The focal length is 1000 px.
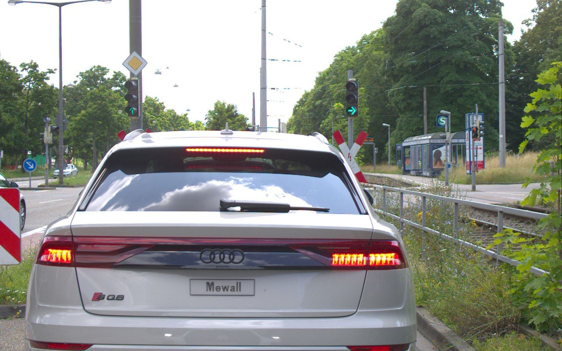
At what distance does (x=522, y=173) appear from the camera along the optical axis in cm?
5144

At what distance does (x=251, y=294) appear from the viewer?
15.0 feet

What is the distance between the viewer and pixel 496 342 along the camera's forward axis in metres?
7.62

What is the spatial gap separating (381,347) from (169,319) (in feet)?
3.17

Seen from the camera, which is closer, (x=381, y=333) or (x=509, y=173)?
(x=381, y=333)

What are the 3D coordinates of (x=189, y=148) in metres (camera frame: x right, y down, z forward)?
(-0.45, -0.12, 4.99)

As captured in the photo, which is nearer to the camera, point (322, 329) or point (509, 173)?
point (322, 329)

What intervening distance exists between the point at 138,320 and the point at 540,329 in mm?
3394

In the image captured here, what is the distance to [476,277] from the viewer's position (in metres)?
8.16

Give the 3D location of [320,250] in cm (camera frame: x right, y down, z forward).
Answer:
(19, 36, 459)

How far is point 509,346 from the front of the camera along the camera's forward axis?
719cm

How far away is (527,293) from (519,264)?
240 mm

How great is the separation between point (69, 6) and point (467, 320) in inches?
1964

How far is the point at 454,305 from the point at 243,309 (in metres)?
4.12

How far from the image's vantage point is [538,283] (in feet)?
26.3

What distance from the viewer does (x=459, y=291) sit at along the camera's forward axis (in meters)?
7.85

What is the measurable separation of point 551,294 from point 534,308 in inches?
24.6

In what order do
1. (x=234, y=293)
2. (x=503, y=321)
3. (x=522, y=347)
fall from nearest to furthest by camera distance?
(x=234, y=293), (x=522, y=347), (x=503, y=321)

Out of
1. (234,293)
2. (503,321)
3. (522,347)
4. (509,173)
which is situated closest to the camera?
(234,293)

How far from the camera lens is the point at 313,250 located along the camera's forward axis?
4.57 meters

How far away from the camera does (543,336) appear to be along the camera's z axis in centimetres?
735

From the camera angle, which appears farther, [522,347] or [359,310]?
[522,347]

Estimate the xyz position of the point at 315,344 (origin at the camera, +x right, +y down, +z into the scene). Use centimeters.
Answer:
(16, 77, 448)
